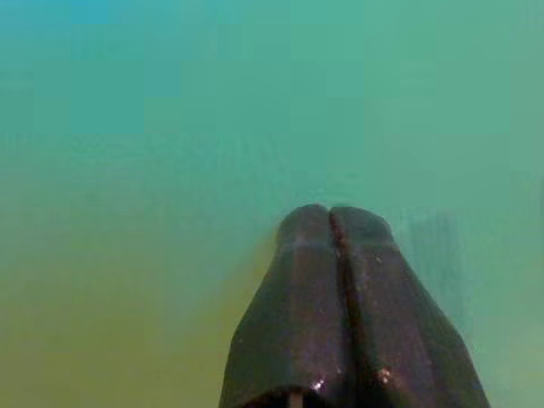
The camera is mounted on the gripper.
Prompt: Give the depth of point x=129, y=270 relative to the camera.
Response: 97 millimeters.

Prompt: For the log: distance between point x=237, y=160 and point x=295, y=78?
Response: They're about 22 millimeters apart.

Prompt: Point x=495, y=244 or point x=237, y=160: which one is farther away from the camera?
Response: I think point x=495, y=244.

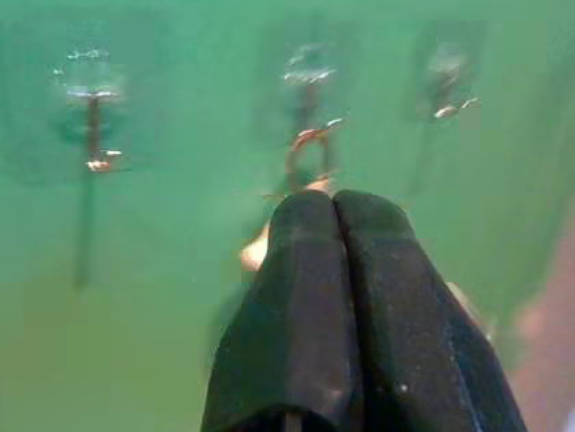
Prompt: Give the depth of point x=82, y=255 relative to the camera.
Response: 195 millimeters.

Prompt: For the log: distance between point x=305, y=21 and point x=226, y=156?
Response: They're about 59 millimeters apart.

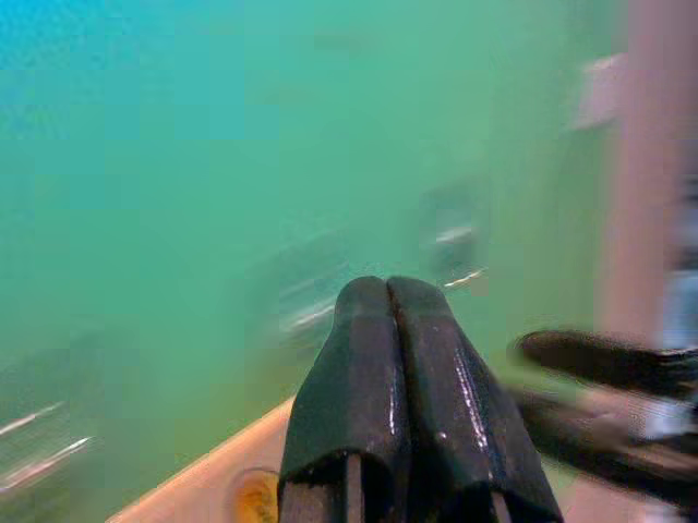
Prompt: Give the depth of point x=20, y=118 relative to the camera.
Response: 128 millimeters.

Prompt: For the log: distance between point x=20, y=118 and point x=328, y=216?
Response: They're about 112 millimeters apart.

